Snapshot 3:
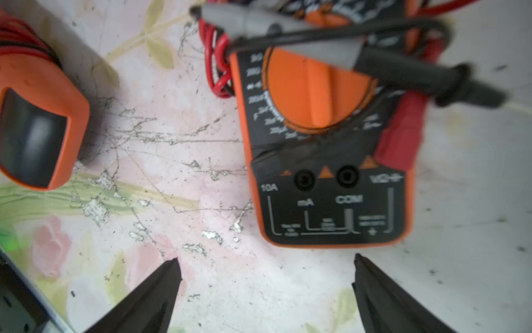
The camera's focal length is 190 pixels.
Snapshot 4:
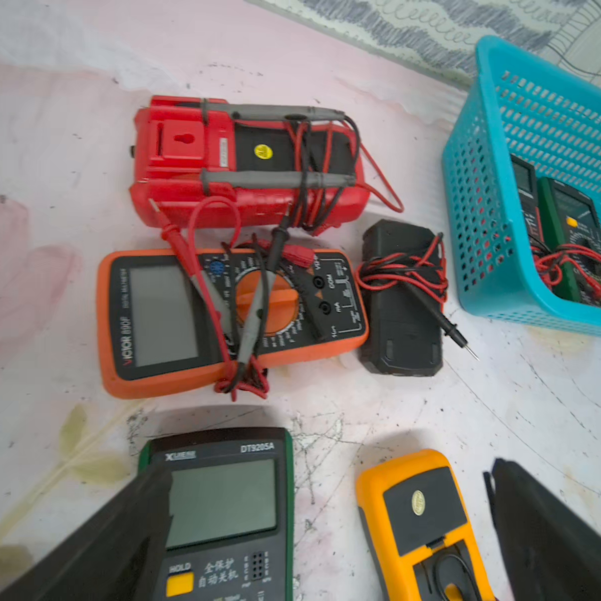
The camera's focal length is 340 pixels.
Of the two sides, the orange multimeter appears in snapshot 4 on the right.
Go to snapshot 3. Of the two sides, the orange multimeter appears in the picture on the left.
